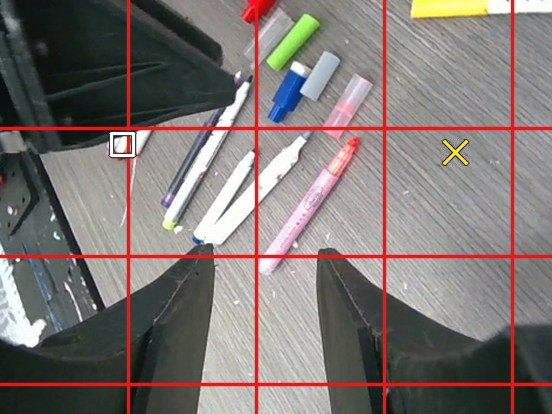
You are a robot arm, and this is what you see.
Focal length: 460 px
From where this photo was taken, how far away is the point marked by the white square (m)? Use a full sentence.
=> From where the picture was taken, the point marked by the white square is about 0.397 meters away.
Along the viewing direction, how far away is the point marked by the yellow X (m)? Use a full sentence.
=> The estimated depth of the point marked by the yellow X from the camera is 0.246 meters.
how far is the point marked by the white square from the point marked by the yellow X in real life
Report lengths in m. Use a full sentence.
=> The straight-line distance between the point marked by the yellow X and the point marked by the white square is 0.276 meters.
